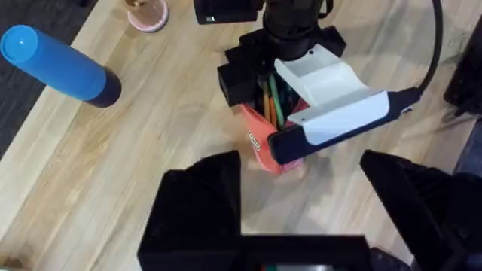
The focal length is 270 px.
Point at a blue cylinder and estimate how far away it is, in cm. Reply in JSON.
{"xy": [35, 53], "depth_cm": 35.5}
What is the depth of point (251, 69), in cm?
35.0
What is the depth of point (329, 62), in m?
0.283
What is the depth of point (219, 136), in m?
0.521
